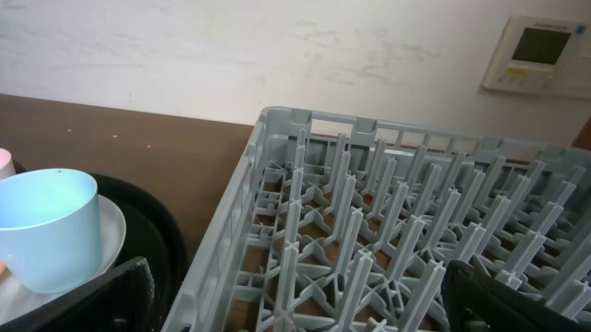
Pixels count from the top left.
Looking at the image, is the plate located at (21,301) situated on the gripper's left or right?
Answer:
left
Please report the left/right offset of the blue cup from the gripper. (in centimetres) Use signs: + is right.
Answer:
-16.8
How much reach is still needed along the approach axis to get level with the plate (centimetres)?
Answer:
10.1
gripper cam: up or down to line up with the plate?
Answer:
down
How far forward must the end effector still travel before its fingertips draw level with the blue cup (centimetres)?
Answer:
9.6
